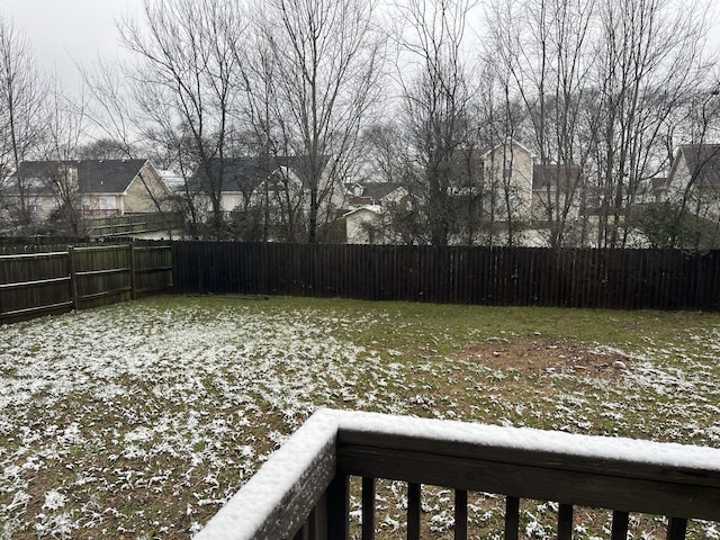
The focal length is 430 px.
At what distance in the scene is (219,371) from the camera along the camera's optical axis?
532 centimetres

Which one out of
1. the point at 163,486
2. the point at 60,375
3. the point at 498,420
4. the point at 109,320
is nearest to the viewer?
the point at 163,486

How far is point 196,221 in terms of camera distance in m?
14.0

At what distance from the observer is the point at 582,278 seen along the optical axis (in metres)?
9.83

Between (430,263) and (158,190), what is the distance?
2493 cm

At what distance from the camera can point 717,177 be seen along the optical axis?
34.1ft

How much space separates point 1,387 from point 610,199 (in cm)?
1257

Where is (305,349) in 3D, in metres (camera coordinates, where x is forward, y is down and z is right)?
(6.36, 1.17, -0.80)

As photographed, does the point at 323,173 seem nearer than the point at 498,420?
No

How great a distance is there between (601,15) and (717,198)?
17.0 feet

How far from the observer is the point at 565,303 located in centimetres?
997

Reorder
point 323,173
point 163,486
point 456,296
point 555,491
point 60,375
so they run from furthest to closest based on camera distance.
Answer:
1. point 323,173
2. point 456,296
3. point 60,375
4. point 163,486
5. point 555,491

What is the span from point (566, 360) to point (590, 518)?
3.39 m

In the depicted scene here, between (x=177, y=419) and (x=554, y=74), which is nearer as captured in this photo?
(x=177, y=419)

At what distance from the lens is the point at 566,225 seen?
1109 centimetres

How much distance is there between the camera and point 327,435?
1152 millimetres

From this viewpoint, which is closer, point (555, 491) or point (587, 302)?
point (555, 491)

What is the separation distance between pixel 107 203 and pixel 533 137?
90.9 feet

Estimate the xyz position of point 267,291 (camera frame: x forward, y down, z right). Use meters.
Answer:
(12.01, 0.61, -2.58)

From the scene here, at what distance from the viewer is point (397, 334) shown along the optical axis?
24.1ft

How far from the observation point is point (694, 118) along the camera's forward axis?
1025cm

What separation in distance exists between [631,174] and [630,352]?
6920 millimetres

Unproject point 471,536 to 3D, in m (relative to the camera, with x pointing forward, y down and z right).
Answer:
(2.54, 1.57, 0.66)
